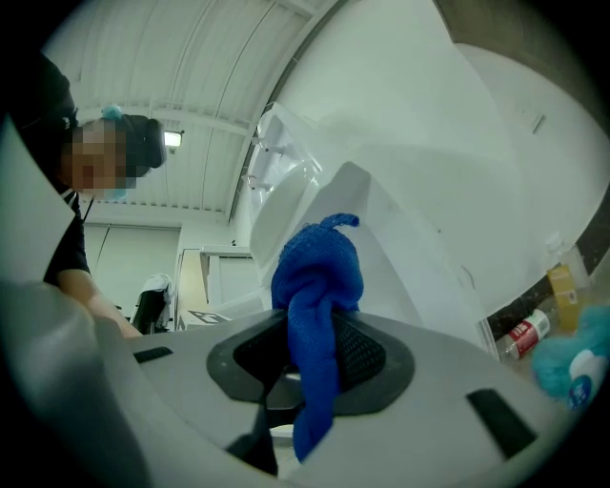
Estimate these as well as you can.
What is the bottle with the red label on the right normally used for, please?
Holding a drink or other liquid.
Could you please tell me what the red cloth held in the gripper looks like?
It's actually blue, and looks bunched up.
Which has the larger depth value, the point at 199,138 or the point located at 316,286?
point at 199,138
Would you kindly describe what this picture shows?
A fisheye view shows a bunched blue cloth at a grey and black gripper, with a person leaning in on the left, a white wall and ceiling behind, and a bottle and other items on the right.
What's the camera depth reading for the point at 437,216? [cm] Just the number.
29.9
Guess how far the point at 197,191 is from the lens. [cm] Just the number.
210.3
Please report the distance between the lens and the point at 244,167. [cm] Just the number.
215.8
